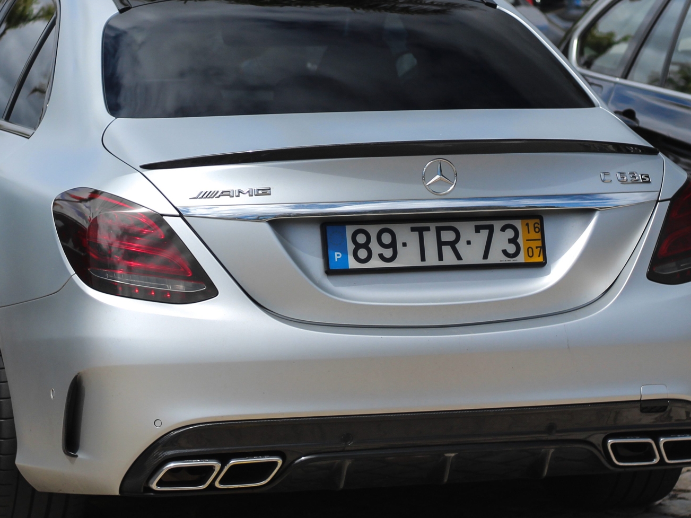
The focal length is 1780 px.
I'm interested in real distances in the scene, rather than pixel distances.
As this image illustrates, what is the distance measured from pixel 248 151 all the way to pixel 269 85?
45 centimetres

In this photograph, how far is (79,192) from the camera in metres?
4.31

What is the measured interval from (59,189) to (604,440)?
1485 millimetres

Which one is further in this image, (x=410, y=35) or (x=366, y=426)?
(x=410, y=35)

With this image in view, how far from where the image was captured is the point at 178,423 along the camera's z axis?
4.17 meters

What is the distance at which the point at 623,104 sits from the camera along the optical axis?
24.0ft

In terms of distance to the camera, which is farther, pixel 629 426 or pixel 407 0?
pixel 407 0

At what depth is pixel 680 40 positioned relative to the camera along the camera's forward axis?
7.16 meters

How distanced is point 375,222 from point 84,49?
3.49 feet

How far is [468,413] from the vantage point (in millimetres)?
4294

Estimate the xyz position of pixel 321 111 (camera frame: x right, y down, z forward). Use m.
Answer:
(-0.06, -0.38, 4.56)

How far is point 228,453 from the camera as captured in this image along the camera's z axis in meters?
4.23

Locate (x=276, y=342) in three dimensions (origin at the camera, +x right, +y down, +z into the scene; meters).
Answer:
(-0.16, 0.20, 4.16)

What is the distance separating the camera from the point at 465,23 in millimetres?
5178

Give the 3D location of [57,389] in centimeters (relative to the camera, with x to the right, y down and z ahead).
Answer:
(-70, 32, 432)

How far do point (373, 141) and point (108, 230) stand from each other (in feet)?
2.24

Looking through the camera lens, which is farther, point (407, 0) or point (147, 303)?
point (407, 0)

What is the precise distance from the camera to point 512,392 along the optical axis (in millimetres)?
4307

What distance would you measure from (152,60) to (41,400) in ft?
3.21

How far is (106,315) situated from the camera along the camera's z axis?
417cm
